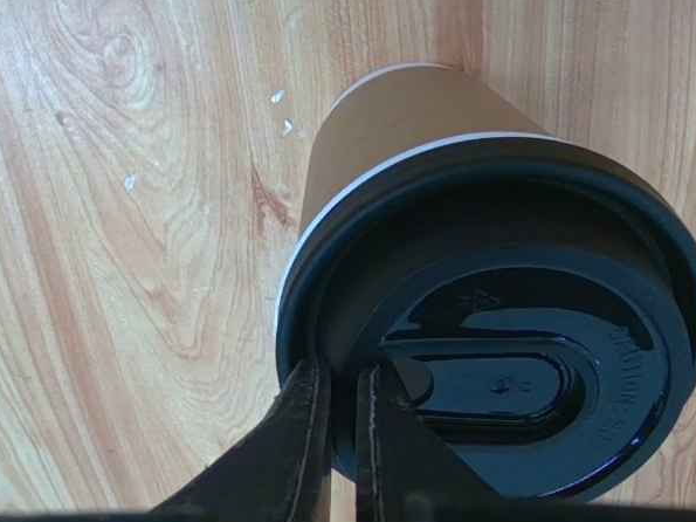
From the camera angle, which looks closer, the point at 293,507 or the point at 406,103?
the point at 293,507

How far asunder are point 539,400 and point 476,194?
4.4 cm

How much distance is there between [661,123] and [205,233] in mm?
153

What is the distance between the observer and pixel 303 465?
89mm

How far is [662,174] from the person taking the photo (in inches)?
10.06

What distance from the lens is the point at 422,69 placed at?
22.3 cm

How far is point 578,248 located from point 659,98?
13.8 centimetres

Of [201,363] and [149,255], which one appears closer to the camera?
[149,255]

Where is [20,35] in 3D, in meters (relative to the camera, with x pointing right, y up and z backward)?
(-0.093, 0.064, -0.214)

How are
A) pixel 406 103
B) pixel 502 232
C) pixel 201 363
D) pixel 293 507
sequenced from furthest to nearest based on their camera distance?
pixel 201 363, pixel 406 103, pixel 502 232, pixel 293 507

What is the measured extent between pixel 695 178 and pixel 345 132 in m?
0.14

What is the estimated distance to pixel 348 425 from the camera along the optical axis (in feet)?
0.43

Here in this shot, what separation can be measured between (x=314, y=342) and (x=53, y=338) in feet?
0.52

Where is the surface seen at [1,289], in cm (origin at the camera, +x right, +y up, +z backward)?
(-11.9, -1.0, -25.7)

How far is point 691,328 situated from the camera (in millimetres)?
148

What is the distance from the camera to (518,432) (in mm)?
149

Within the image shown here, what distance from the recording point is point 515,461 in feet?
0.49

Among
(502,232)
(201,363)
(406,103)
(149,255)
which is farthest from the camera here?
(201,363)

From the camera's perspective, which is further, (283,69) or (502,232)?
(283,69)

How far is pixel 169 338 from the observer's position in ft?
0.90

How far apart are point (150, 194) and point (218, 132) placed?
31 mm

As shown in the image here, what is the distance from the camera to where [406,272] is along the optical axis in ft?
0.42

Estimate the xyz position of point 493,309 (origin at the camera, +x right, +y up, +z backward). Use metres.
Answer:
(0.026, -0.009, -0.133)
